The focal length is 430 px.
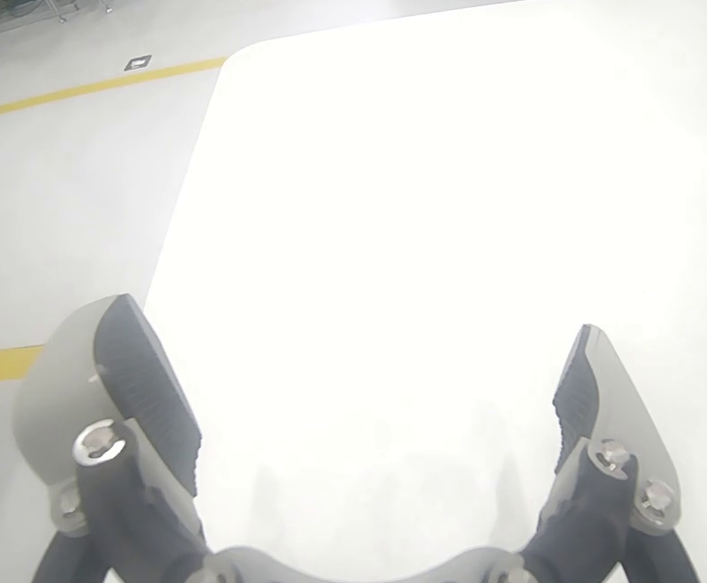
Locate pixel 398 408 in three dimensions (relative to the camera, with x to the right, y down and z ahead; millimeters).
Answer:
(24, 64, 230)

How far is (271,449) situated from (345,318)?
3.55 inches

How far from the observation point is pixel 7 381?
1.284 meters

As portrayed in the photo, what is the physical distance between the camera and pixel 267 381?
0.256 m

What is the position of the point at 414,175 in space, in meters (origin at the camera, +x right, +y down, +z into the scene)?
(0.048, -0.093, 0.342)

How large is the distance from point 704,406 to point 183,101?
2.318 metres

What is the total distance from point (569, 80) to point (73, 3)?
14.235 ft

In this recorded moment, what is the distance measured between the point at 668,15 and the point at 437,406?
0.493 metres

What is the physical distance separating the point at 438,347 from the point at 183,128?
2.006m

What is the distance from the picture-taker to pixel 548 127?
0.348m

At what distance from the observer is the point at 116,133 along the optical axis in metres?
2.019

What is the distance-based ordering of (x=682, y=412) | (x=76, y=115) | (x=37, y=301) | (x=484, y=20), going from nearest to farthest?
(x=682, y=412) < (x=484, y=20) < (x=37, y=301) < (x=76, y=115)

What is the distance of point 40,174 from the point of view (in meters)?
1.950

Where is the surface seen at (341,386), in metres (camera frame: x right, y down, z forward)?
(-0.007, 0.055, 0.245)

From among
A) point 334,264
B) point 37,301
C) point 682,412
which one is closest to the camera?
point 682,412

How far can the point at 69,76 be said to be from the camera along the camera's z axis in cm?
253.3

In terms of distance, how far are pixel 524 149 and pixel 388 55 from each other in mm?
209

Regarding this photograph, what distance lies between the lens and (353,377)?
247 mm

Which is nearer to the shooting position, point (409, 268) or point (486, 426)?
point (486, 426)

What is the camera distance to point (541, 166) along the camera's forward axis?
1.058 ft

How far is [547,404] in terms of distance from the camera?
0.215m

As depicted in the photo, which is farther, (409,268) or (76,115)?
(76,115)

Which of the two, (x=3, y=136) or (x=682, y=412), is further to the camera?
(x=3, y=136)
